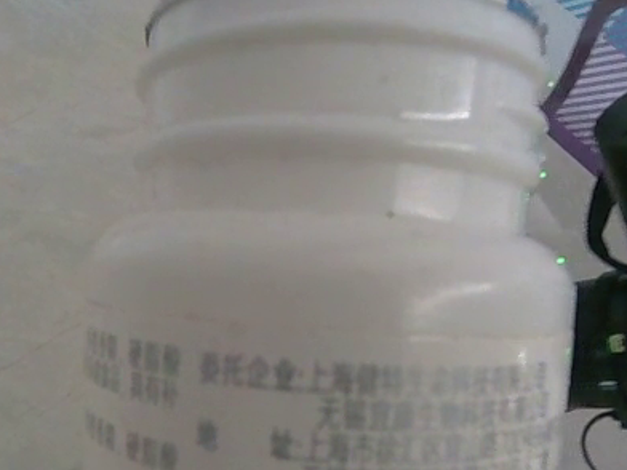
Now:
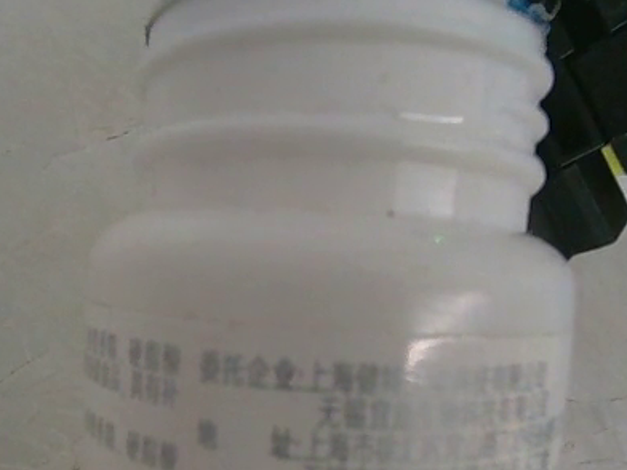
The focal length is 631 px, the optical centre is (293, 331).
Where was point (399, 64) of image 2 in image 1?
moved
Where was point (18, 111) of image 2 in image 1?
out of view
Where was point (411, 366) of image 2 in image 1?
moved
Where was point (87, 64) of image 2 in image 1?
out of view
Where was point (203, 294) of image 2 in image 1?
moved
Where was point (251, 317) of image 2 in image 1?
moved
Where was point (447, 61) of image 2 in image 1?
moved
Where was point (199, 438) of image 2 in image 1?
moved
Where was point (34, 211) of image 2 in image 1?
out of view
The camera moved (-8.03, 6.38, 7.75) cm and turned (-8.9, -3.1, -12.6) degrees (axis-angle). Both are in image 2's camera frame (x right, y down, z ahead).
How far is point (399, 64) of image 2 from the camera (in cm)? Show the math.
Same point in image 1: it moved, so can't triangulate
Depth ≈ 5.0 cm
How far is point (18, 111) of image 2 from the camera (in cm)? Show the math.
Same point in image 1: out of view, so can't triangulate
Depth ≈ 19.9 cm
